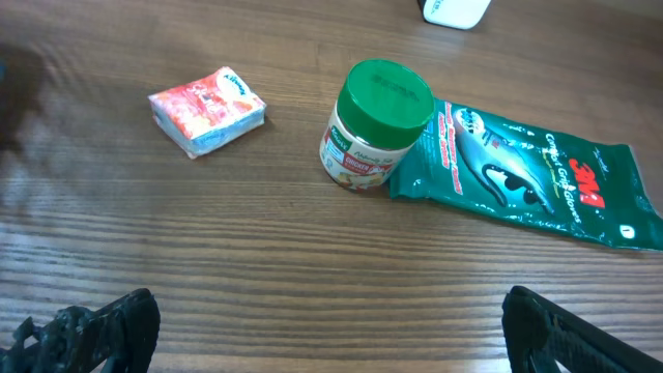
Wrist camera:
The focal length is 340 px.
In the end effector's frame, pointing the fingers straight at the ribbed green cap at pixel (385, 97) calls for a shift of 0.037 metres right and 0.026 metres up.
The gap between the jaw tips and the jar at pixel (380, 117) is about 0.150 metres.
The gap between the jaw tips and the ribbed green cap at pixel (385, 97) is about 0.167 metres.
